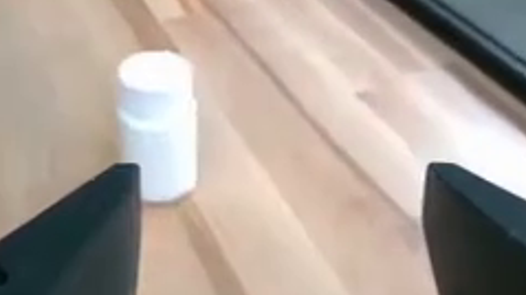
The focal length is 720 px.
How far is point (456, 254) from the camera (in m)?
0.096
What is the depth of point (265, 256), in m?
0.347
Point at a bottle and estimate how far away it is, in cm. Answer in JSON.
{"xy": [155, 71], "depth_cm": 35.3}
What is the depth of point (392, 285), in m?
0.335
